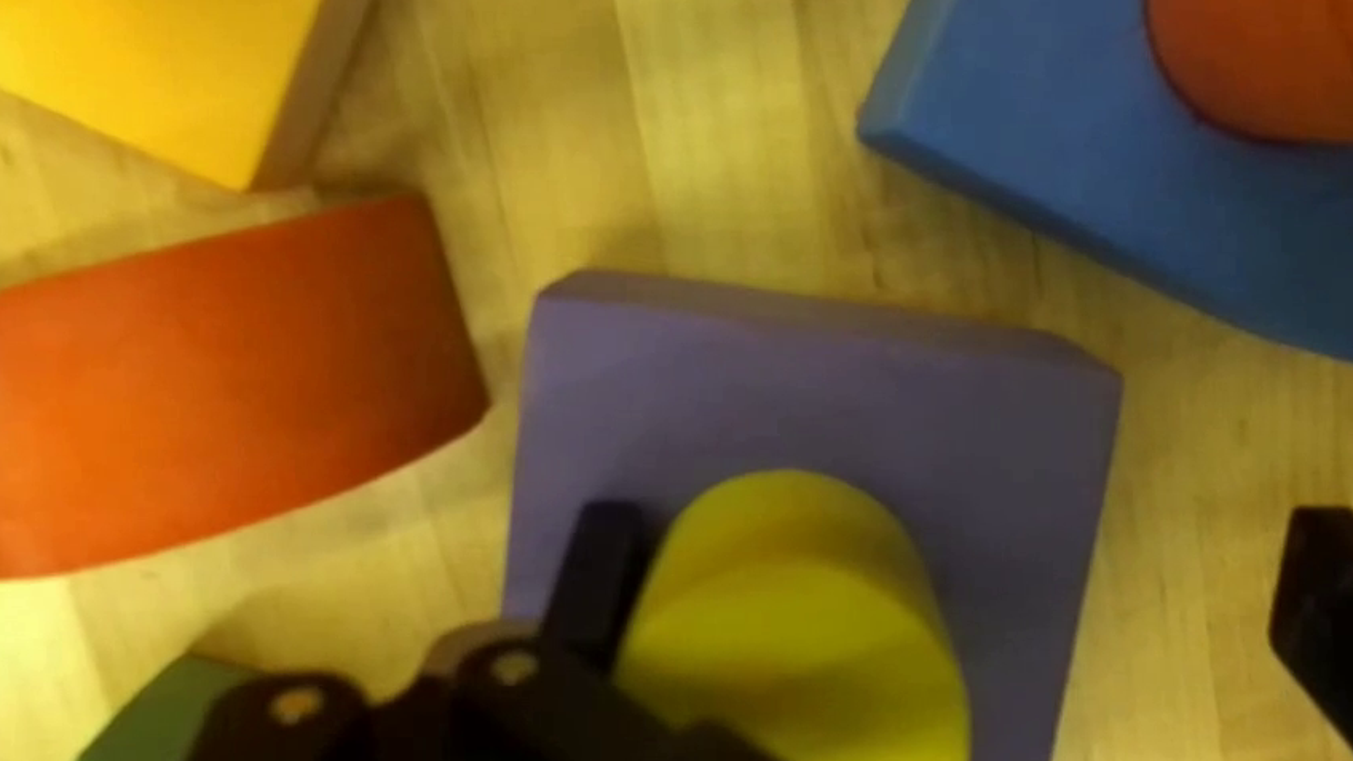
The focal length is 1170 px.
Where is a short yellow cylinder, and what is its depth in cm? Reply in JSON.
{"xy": [800, 658], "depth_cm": 12.2}
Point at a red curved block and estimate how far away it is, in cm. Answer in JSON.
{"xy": [185, 396], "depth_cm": 14.7}
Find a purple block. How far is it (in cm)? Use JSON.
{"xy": [824, 385], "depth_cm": 15.1}
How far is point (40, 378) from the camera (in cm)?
14.5
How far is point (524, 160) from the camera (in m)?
0.181
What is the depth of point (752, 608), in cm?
12.1
